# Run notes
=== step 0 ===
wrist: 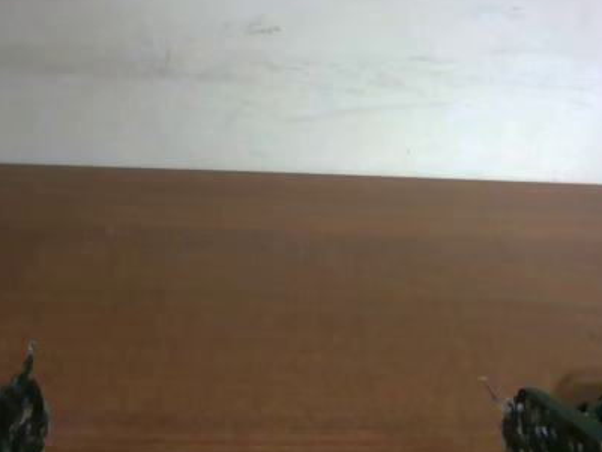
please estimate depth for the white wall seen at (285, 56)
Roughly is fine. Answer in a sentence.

From the lens, the white wall seen at (285, 56) is about 22in away.

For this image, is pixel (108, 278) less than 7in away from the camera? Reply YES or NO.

NO.

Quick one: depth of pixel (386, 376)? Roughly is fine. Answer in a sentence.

The estimated depth of pixel (386, 376) from the camera is 13in.

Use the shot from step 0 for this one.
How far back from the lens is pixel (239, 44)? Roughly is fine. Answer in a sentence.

Relative to the camera, pixel (239, 44) sits at a depth of 22in.

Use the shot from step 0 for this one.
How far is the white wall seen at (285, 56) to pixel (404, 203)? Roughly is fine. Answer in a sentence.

Pixel (404, 203) lies at a distance from the white wall seen at (285, 56) of about 9in.

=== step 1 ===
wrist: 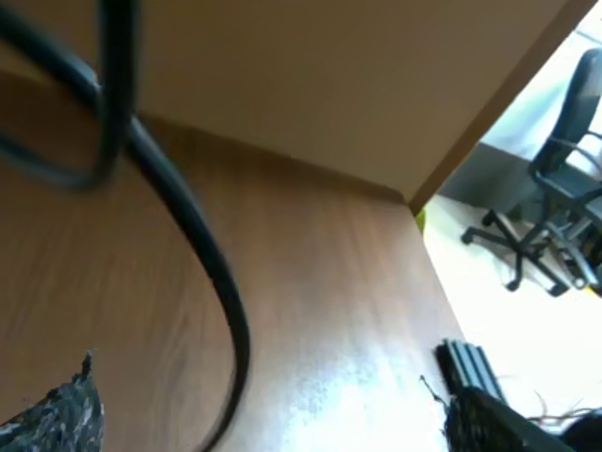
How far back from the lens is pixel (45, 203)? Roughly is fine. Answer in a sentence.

Measured from the camera, pixel (45, 203) is 21in away.

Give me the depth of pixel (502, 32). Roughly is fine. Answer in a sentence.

The camera sees pixel (502, 32) at a depth of 28in.

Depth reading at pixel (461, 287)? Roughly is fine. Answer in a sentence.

The distance from the camera to pixel (461, 287) is 95in.

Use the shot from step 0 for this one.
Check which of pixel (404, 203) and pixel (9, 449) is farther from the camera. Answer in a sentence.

Between pixel (404, 203) and pixel (9, 449), the object deeper in the scene is pixel (404, 203).

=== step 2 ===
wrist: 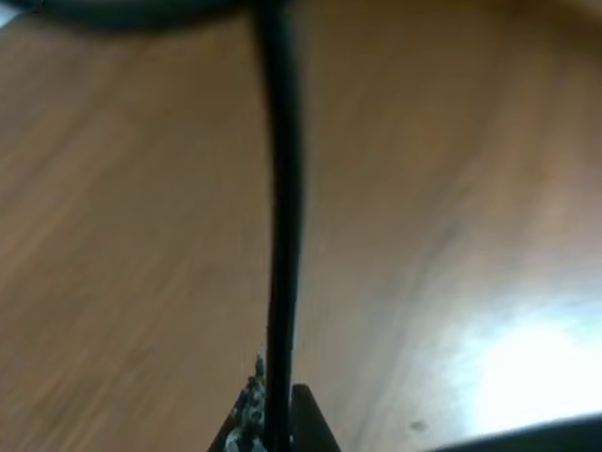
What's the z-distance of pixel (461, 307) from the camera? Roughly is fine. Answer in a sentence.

In camera coordinates, pixel (461, 307) has a depth of 16in.

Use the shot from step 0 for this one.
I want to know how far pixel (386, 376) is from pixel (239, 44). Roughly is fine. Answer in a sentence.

From pixel (386, 376) to pixel (239, 44) it is 16in.

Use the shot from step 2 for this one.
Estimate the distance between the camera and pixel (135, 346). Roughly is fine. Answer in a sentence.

In camera coordinates, pixel (135, 346) has a depth of 13in.

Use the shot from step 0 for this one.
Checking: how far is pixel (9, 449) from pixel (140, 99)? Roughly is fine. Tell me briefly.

Straight-line distance, pixel (9, 449) to pixel (140, 99): 22in.

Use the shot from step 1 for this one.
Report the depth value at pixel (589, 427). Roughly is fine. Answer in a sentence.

The camera is separated from pixel (589, 427) by 16in.

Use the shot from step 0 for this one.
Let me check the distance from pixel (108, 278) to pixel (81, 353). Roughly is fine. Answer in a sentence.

The real-world distance between pixel (108, 278) and pixel (81, 353) is approximately 4in.

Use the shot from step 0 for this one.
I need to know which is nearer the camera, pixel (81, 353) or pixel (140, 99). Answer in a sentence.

Pixel (81, 353) and pixel (140, 99) differ in depth, and the closer of them is pixel (81, 353).

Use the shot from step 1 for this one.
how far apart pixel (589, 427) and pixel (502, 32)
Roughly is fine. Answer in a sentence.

Measured in 3D, the distance from pixel (589, 427) to pixel (502, 32) is 21in.

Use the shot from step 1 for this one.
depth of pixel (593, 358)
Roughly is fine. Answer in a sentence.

Pixel (593, 358) lies at roughly 94in from the camera.

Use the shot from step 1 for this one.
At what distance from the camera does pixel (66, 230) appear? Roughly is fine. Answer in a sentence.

Looking through the camera, pixel (66, 230) is about 20in away.

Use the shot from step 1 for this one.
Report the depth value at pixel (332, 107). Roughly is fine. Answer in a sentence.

Pixel (332, 107) sits 30in from the camera.

